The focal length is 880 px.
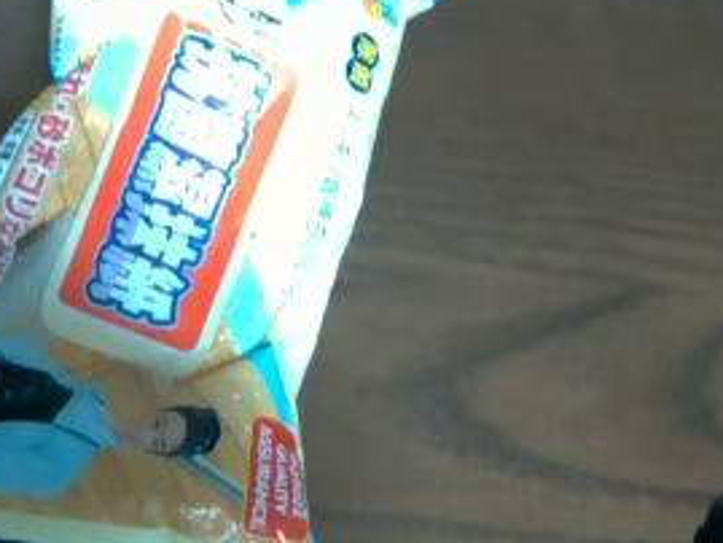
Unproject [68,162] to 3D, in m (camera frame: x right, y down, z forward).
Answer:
(-0.073, -0.027, 0.209)

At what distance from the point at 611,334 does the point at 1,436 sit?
0.677 ft

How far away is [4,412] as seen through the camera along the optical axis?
197 mm

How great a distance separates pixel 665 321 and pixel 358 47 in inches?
6.04

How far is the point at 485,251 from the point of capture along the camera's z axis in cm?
30.7

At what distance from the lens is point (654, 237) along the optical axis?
339 millimetres

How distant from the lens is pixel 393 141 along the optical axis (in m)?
0.311

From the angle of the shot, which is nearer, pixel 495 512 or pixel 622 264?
pixel 495 512

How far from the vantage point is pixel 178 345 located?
225mm

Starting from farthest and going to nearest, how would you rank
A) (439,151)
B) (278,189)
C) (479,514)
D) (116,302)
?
1. (439,151)
2. (479,514)
3. (278,189)
4. (116,302)

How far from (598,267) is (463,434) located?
0.287 ft

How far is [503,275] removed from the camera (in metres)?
0.306

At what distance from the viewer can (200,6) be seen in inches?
9.10

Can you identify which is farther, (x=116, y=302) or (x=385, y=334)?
(x=385, y=334)

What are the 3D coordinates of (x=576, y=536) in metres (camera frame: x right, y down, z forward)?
(0.065, 0.080, 0.277)

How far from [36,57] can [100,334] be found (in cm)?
10.7

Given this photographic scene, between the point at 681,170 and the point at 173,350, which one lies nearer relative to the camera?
the point at 173,350

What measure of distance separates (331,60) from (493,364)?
11.2 centimetres

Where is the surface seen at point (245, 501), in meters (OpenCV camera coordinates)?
(-0.027, 0.053, 0.203)

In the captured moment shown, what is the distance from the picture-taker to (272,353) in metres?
0.230

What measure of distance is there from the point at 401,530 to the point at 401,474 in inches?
0.64

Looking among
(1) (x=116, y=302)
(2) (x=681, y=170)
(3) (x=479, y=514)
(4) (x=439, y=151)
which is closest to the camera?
(1) (x=116, y=302)

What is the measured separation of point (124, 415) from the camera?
8.13 inches
